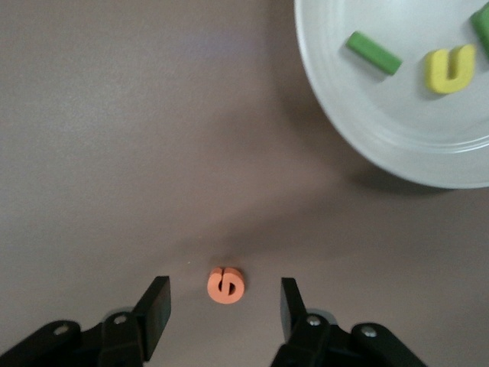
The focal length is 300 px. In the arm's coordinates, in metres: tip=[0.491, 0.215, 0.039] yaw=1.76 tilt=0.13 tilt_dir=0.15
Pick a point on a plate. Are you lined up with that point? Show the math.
Plate: at (426, 137)
Where the gripper would land: (230, 256)
Error right in the picture ≈ 0.119 m
Error up in the picture ≈ 0.081 m
Picture right, in the arm's axes = (cos(yaw), sin(yaw)) = (cos(1.76), sin(1.76)) = (-0.188, 0.982)
Picture up, in the arm's axes = (-sin(yaw), cos(yaw)) = (-0.982, -0.188)
Move = error right × picture right + error up × picture up = 0.119 × (-0.188, 0.982) + 0.081 × (-0.982, -0.188) = (-0.102, 0.102) m
Target = tip + move = (0.491, 0.215) + (-0.102, 0.102) = (0.389, 0.317) m
Length of the move = √((-0.102)² + 0.102²) = 0.144 m
Lined up (within 0.02 m)? 0.144 ≥ 0.02, so no
